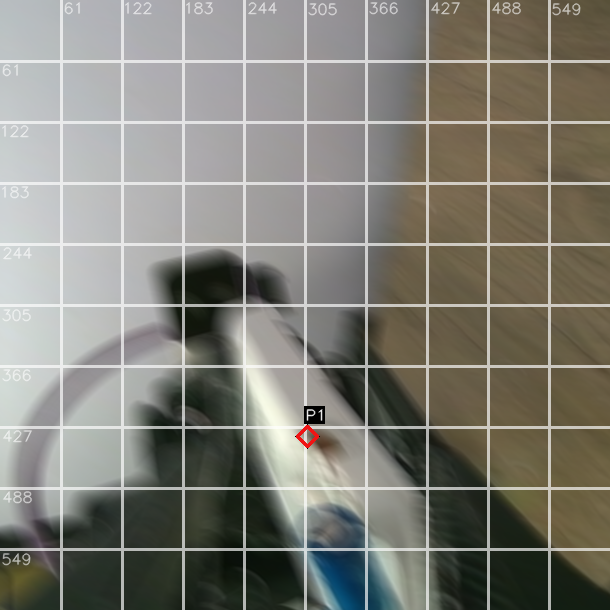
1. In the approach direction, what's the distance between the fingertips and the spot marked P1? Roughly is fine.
3 cm.
